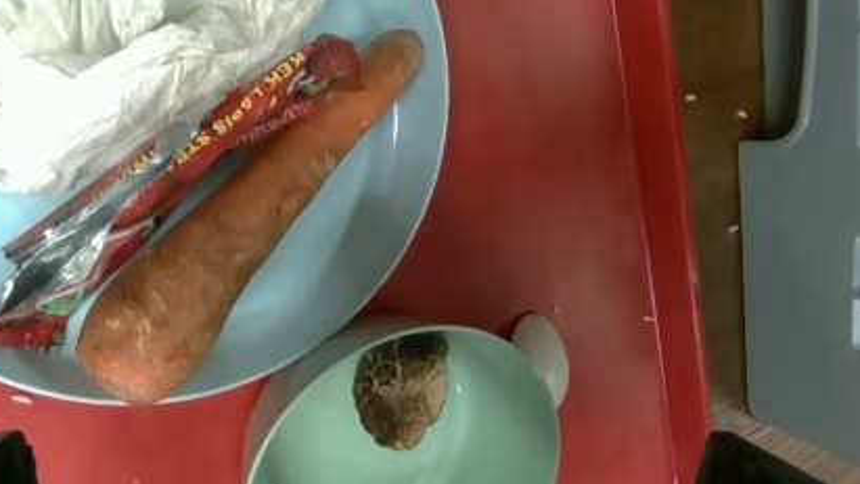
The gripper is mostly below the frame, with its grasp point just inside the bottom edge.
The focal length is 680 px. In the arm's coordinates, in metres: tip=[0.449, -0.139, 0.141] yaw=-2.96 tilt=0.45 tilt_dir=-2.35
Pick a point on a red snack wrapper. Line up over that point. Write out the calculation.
Red snack wrapper: pixel (283, 97)
Where the gripper would land: (226, 268)
Error right in the picture ≈ 0.012 m
Error up in the picture ≈ 0.050 m
Picture right, in the arm's axes = (cos(yaw), sin(yaw)) = (cos(-2.96), sin(-2.96)) = (-0.984, -0.181)
Picture up, in the arm's axes = (-sin(yaw), cos(yaw)) = (0.181, -0.984)
Move = error right × picture right + error up × picture up = 0.012 × (-0.984, -0.181) + 0.050 × (0.181, -0.984) = (-0.003, -0.051) m
Target = tip + move = (0.449, -0.139) + (-0.003, -0.051) = (0.446, -0.190) m
Length of the move = √((-0.003)² + (-0.051)²) = 0.051 m
Lined up before the move (within 0.02 m)? 0.051 ≥ 0.02, so no
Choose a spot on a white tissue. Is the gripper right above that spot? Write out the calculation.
White tissue: pixel (51, 66)
Where the gripper would land: (226, 268)
Error right in the picture ≈ -0.041 m
Error up in the picture ≈ 0.056 m
Picture right, in the arm's axes = (cos(yaw), sin(yaw)) = (cos(-2.96), sin(-2.96)) = (-0.984, -0.181)
Picture up, in the arm's axes = (-sin(yaw), cos(yaw)) = (0.181, -0.984)
Move = error right × picture right + error up × picture up = -0.041 × (-0.984, -0.181) + 0.056 × (0.181, -0.984) = (0.050, -0.048) m
Target = tip + move = (0.449, -0.139) + (0.050, -0.048) = (0.499, -0.187) m
Length of the move = √(0.050² + (-0.048)²) = 0.069 m
Lined up (within 0.02 m)? 0.069 ≥ 0.02, so no
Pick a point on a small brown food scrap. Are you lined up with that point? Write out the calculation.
Small brown food scrap: pixel (400, 384)
Where the gripper would land: (226, 268)
Error right in the picture ≈ 0.060 m
Error up in the picture ≈ -0.049 m
Picture right, in the arm's axes = (cos(yaw), sin(yaw)) = (cos(-2.96), sin(-2.96)) = (-0.984, -0.181)
Picture up, in the arm's axes = (-sin(yaw), cos(yaw)) = (0.181, -0.984)
Move = error right × picture right + error up × picture up = 0.060 × (-0.984, -0.181) + (-0.049) × (0.181, -0.984) = (-0.068, 0.037) m
Target = tip + move = (0.449, -0.139) + (-0.068, 0.037) = (0.381, -0.102) m
Length of the move = √((-0.068)² + 0.037²) = 0.077 m
Lined up (within 0.02 m)? 0.077 ≥ 0.02, so no
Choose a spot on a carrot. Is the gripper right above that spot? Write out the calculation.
Carrot: pixel (157, 315)
Where the gripper would land: (226, 268)
Error right in the picture ≈ -0.020 m
Error up in the picture ≈ -0.011 m
Picture right, in the arm's axes = (cos(yaw), sin(yaw)) = (cos(-2.96), sin(-2.96)) = (-0.984, -0.181)
Picture up, in the arm's axes = (-sin(yaw), cos(yaw)) = (0.181, -0.984)
Move = error right × picture right + error up × picture up = -0.020 × (-0.984, -0.181) + (-0.011) × (0.181, -0.984) = (0.018, 0.014) m
Target = tip + move = (0.449, -0.139) + (0.018, 0.014) = (0.467, -0.125) m
Length of the move = √(0.018² + 0.014²) = 0.023 m
Lined up (within 0.02 m)? 0.023 ≥ 0.02, so no
